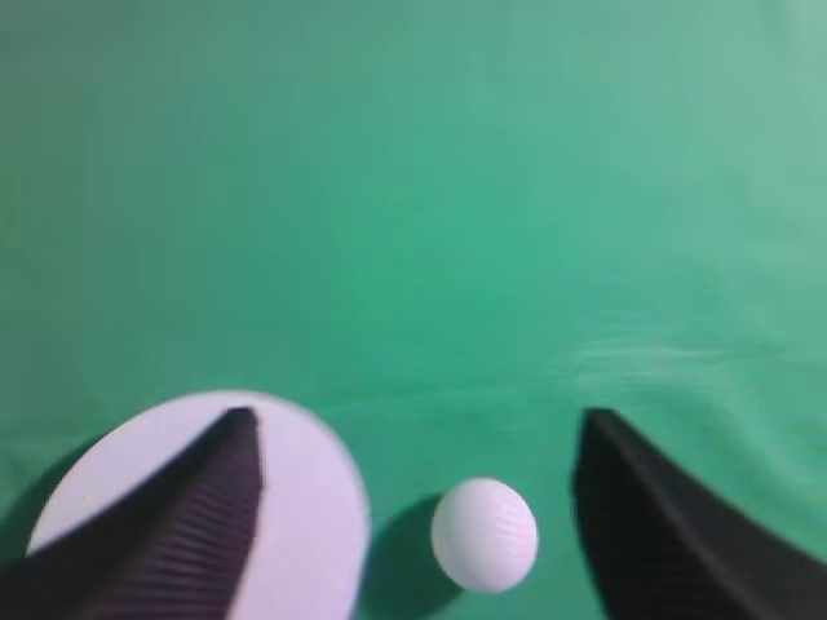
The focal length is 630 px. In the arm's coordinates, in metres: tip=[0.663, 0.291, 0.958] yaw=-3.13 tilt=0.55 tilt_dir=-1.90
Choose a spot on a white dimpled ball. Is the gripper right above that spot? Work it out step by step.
White dimpled ball: at (483, 534)
Spot straight below the gripper: (349, 416)
Offset right in the image ~ 0.048 m
Offset up in the image ~ -0.041 m
Image right, in the arm's axes = (cos(yaw), sin(yaw)) = (cos(-3.13), sin(-3.13)) = (-1.000, -0.012)
Image up, in the arm's axes = (-sin(yaw), cos(yaw)) = (0.012, -1.000)
Move = offset right * image right + offset up * image up = 0.048 * (-1.000, -0.012) + (-0.041) * (0.012, -1.000) = (-0.048, 0.040) m
Target = tip + move = (0.663, 0.291) + (-0.048, 0.040) = (0.615, 0.331) m
Length of the move = sqrt((-0.048)**2 + 0.040**2) = 0.062 m
Lined up (within 0.02 m)? 0.062 >= 0.02, so no
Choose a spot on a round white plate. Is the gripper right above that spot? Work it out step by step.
Round white plate: at (310, 503)
Spot straight below the gripper: (349, 416)
Offset right in the image ~ -0.014 m
Offset up in the image ~ -0.033 m
Image right, in the arm's axes = (cos(yaw), sin(yaw)) = (cos(-3.13), sin(-3.13)) = (-1.000, -0.012)
Image up, in the arm's axes = (-sin(yaw), cos(yaw)) = (0.012, -1.000)
Move = offset right * image right + offset up * image up = -0.014 * (-1.000, -0.012) + (-0.033) * (0.012, -1.000) = (0.014, 0.033) m
Target = tip + move = (0.663, 0.291) + (0.014, 0.033) = (0.677, 0.324) m
Length of the move = sqrt(0.014**2 + 0.033**2) = 0.036 m
Lined up (within 0.02 m)? 0.036 >= 0.02, so no
